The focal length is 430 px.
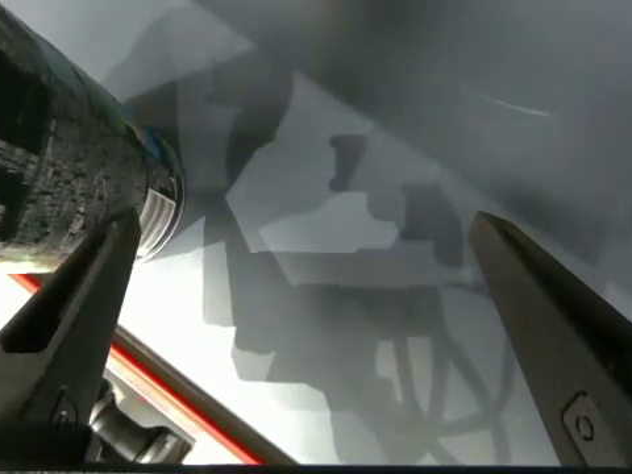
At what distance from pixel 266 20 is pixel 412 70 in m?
0.076

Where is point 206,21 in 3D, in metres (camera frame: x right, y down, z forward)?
(-0.055, -0.107, 0.208)

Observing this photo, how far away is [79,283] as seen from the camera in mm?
93

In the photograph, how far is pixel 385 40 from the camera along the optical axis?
21.5 centimetres

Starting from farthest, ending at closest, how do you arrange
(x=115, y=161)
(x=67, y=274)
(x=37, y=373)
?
(x=115, y=161) > (x=67, y=274) > (x=37, y=373)

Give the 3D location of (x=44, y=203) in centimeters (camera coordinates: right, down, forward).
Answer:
(-6.3, -0.8, 9.4)

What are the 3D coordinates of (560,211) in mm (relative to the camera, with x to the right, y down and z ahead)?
(113, -12, 213)

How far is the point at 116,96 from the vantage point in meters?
0.198

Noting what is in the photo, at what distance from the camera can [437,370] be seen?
197 millimetres

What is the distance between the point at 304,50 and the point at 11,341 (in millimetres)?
182

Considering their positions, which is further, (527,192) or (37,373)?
(527,192)

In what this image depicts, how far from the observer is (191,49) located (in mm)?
206

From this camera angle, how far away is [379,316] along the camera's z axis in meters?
0.197

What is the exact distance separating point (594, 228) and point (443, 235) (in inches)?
2.82

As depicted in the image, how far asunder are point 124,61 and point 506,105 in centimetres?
18.6

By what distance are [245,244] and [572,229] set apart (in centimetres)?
15.2

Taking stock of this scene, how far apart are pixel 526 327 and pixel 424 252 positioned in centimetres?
9.7

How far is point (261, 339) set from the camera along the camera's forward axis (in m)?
0.191

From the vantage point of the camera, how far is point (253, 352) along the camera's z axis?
189 millimetres

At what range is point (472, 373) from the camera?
0.198m

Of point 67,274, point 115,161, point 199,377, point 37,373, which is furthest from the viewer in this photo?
point 199,377

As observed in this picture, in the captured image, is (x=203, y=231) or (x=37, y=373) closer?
(x=37, y=373)

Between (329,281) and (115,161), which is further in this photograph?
(329,281)
